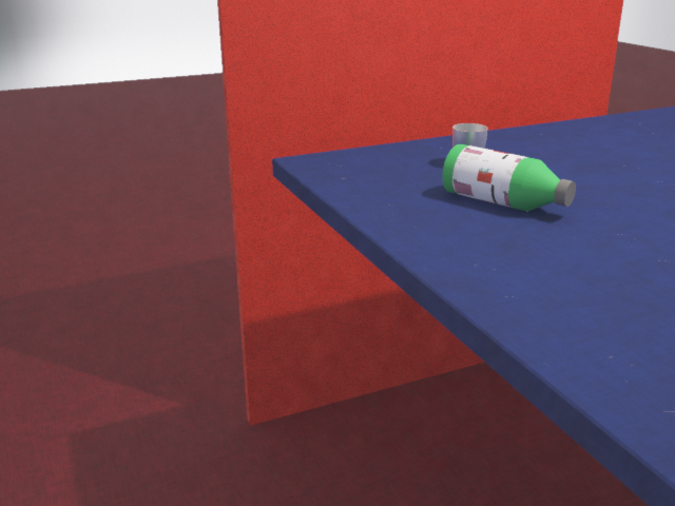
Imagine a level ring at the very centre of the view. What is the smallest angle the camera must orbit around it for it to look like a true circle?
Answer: 66°
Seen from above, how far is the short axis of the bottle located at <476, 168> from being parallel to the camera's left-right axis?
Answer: 49°
